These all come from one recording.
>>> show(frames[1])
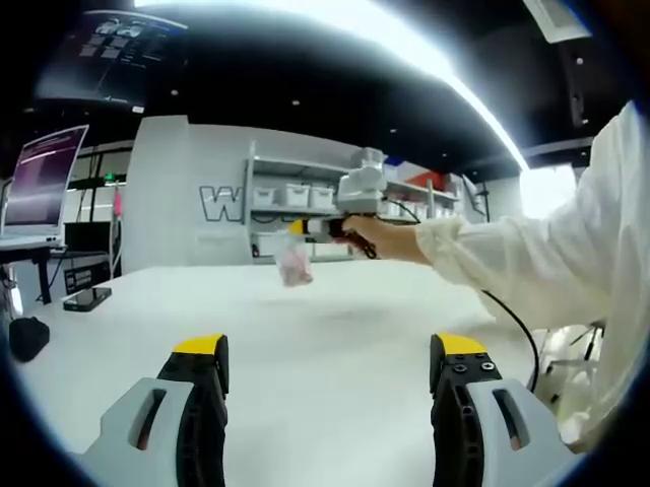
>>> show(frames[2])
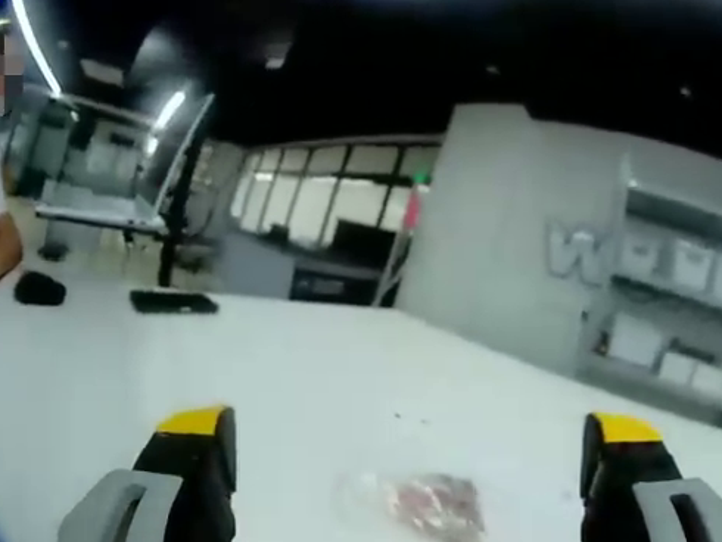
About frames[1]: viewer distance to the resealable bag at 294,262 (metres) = 0.4
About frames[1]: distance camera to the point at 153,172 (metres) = 1.9
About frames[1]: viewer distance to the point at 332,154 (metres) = 3.3
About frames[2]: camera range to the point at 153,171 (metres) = 0.5
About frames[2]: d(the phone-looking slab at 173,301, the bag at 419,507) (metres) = 0.5
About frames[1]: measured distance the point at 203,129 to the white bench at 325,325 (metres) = 3.1
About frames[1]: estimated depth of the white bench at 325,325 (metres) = 0.3
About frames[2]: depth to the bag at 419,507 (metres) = 0.2
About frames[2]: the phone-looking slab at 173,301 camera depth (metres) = 0.5
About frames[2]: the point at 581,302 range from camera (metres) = 1.9
